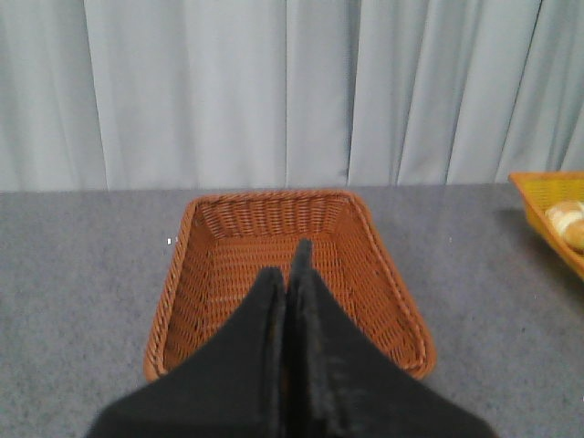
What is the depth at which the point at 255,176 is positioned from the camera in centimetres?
81.7

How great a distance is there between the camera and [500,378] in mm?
444

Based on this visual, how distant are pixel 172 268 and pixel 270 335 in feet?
1.388

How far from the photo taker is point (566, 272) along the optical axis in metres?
0.600

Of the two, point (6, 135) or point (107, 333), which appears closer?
point (107, 333)

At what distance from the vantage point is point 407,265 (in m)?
0.609

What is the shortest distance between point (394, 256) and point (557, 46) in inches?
18.27

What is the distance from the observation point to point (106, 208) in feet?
2.443

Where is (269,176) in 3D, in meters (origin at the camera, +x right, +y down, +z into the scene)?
(-0.042, -0.041, 0.818)

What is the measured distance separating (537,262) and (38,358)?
623 millimetres

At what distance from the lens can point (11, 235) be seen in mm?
665

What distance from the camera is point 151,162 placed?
2.588 ft

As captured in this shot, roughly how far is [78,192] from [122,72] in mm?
236

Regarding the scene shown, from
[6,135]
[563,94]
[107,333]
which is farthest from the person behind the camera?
[563,94]

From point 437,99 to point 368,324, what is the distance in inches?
18.28

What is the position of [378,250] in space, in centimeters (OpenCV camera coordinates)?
(10.0, 6.0, 52.3)

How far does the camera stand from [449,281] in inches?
22.83

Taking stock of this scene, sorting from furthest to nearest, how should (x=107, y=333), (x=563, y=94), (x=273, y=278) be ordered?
1. (x=563, y=94)
2. (x=107, y=333)
3. (x=273, y=278)

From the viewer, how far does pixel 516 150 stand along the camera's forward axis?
0.836 m

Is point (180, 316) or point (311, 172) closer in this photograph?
point (180, 316)

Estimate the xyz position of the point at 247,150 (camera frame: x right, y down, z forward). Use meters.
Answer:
(-0.080, -0.086, 0.791)

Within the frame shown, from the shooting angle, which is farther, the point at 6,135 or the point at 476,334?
the point at 6,135

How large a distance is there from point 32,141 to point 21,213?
0.399 ft
